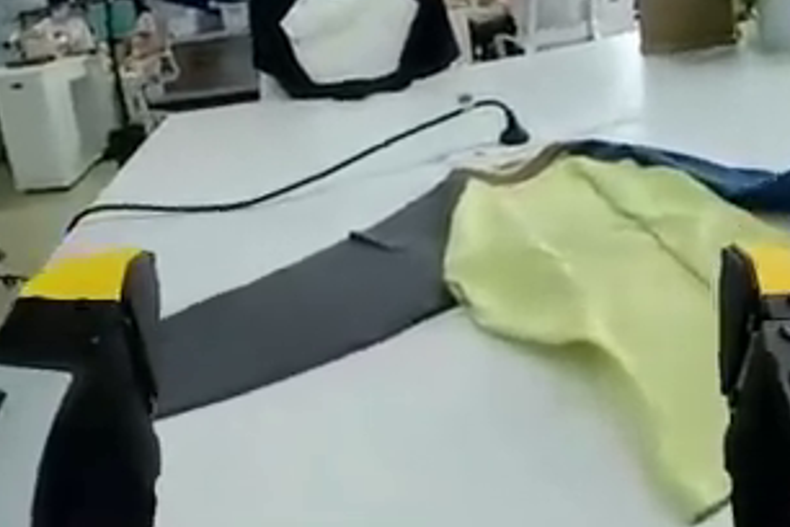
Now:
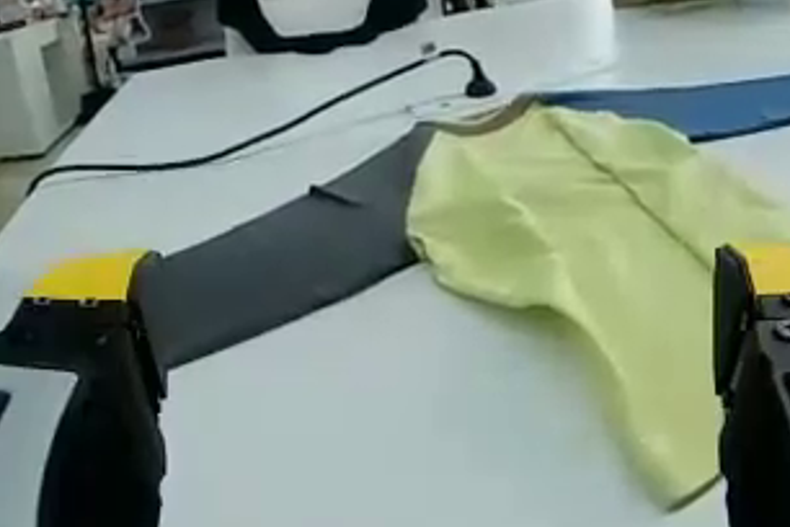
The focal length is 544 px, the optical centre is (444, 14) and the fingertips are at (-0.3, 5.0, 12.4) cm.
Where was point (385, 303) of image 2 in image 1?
[423, 344]
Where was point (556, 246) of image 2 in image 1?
[588, 288]
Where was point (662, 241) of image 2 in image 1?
[689, 284]
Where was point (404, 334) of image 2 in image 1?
[439, 373]
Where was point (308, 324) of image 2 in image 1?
[347, 363]
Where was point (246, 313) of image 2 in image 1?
[286, 353]
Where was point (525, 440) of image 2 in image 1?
[558, 465]
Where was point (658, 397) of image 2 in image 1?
[686, 424]
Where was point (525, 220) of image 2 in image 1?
[558, 264]
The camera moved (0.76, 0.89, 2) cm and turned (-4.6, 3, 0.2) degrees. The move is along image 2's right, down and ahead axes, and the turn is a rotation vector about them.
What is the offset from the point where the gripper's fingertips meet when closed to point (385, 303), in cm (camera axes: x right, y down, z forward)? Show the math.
Match in image 1: (423, 344)
Lens distortion: too large to triangulate
Estimated depth ≈ 27.8 cm
Right of the camera ≈ -3.4 cm
Down from the camera ≈ 16.5 cm
From the fingertips = (right, down, depth) − fingertips = (-3.4, 16.5, 27.8) − (-0.3, 5.0, 12.4) = (-3.1, 11.5, 15.4) cm
Between the fingers? no
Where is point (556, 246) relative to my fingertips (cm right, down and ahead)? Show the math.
Match in image 1: (588, 288)
Lens distortion: too large to triangulate
Estimated depth ≈ 30.0 cm
Right of the camera ≈ 6.7 cm
Down from the camera ≈ 13.9 cm
From the fingertips = (right, down, depth) − fingertips = (6.7, 13.9, 30.0) − (-0.3, 5.0, 12.4) = (7.0, 8.9, 17.6) cm
Between the fingers? no
